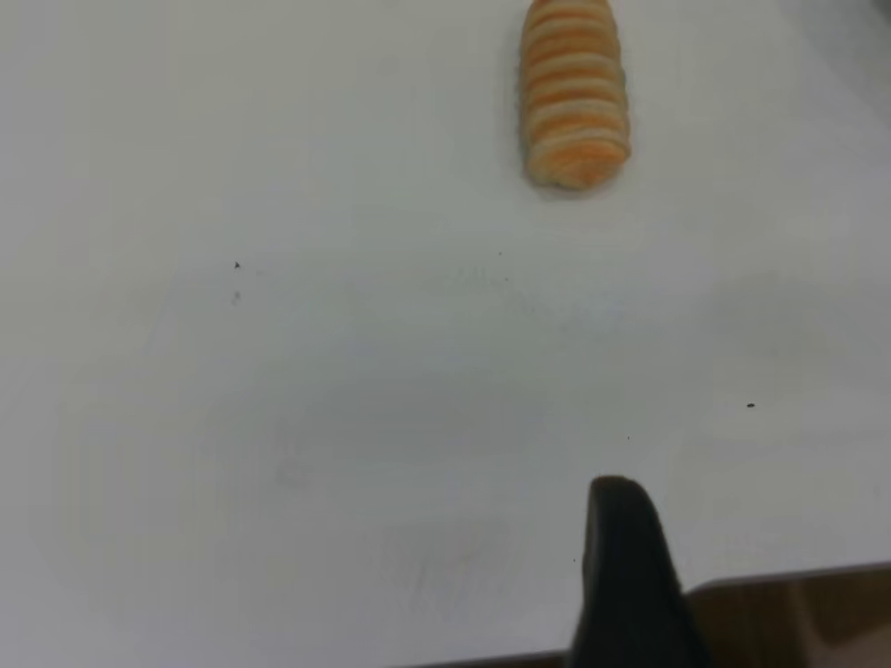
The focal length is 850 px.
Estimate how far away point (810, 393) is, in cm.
46.5
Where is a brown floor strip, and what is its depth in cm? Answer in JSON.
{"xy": [794, 619], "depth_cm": 41.2}
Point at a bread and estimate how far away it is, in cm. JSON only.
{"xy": [572, 92], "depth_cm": 50.7}
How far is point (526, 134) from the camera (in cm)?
52.1
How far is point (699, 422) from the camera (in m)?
0.46
